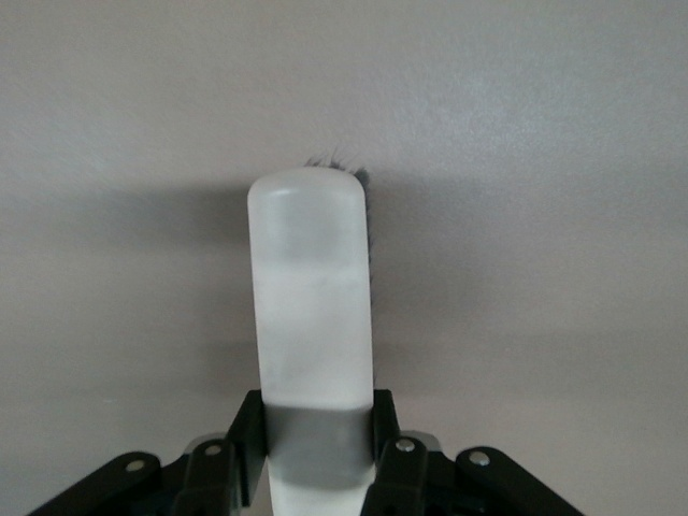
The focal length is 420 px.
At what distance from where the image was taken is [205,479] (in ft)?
0.33

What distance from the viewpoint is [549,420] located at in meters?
0.21

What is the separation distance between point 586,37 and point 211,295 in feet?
0.67

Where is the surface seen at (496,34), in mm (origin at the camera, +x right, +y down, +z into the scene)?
(63, -94, 173)

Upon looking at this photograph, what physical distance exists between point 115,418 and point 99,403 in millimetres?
12

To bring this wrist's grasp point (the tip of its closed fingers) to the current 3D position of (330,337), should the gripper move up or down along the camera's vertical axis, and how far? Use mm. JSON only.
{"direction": "up", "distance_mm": 34}

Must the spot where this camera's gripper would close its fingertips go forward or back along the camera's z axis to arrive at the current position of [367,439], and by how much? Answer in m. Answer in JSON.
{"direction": "back", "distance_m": 0.019}

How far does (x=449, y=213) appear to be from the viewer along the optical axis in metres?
0.19

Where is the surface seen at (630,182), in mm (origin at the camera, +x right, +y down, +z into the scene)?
(126, -34, 182)

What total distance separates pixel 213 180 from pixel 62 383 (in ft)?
0.47

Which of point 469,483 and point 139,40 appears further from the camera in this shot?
point 139,40

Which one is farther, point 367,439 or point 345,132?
point 345,132

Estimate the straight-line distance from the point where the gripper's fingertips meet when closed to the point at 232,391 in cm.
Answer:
7.4

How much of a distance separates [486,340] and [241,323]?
0.12 m

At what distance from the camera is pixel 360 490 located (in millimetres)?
146

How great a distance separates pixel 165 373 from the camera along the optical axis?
219 mm

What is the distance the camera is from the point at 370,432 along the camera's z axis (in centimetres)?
14.6

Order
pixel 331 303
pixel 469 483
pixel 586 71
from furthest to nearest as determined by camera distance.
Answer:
pixel 586 71, pixel 331 303, pixel 469 483

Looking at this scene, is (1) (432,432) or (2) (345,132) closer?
(2) (345,132)

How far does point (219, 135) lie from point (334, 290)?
0.330 ft

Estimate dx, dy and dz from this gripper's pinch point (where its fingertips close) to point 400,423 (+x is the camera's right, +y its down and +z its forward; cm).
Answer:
(3.9, 2.5, 5.1)

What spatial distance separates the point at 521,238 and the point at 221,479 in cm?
15.6

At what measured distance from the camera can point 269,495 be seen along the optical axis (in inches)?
8.89

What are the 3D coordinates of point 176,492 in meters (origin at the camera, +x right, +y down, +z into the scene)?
(-0.043, 0.060, 0.105)

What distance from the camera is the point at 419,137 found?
184 millimetres

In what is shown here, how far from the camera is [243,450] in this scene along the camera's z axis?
0.12m

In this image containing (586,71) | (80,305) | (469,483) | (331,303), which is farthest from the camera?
(80,305)
